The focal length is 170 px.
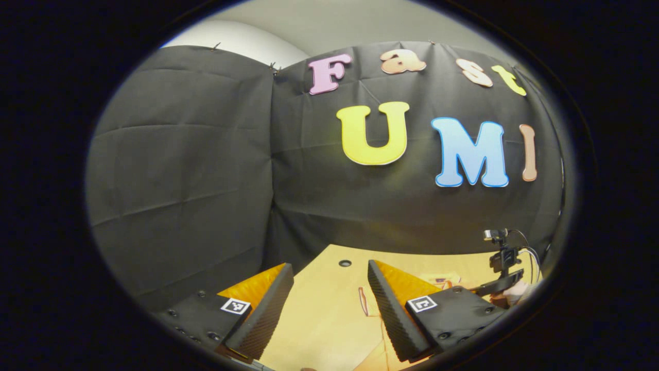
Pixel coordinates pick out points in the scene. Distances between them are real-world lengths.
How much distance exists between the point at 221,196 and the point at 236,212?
14.1 centimetres

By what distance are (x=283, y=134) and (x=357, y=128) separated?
46.3 cm

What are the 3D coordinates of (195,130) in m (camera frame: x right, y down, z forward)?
(-0.643, -0.319, 0.547)

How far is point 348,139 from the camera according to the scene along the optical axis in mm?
774

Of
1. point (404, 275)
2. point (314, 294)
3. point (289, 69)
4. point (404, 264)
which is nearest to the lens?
point (404, 275)

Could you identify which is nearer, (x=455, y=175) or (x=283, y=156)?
(x=455, y=175)

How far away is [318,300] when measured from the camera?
1.442 ft

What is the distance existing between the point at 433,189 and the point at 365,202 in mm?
335

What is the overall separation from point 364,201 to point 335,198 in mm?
153

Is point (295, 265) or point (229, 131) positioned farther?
point (295, 265)

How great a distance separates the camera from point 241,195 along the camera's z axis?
0.855 m

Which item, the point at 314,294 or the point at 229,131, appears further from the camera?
the point at 229,131

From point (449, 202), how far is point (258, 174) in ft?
3.546

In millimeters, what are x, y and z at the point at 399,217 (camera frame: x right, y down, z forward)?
(331, 154, 718)

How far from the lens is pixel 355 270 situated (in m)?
0.628

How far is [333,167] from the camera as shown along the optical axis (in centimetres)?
82.9

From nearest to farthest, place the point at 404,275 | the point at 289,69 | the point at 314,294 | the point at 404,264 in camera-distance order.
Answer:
the point at 404,275, the point at 314,294, the point at 404,264, the point at 289,69

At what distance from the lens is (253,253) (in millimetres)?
907

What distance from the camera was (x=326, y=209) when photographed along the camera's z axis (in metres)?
0.869

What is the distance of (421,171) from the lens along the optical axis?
65.7 centimetres

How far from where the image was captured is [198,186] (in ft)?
1.988

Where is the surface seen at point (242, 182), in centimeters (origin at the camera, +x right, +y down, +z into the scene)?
(-50.0, -4.2, 86.1)

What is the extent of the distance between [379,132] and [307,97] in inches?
20.01
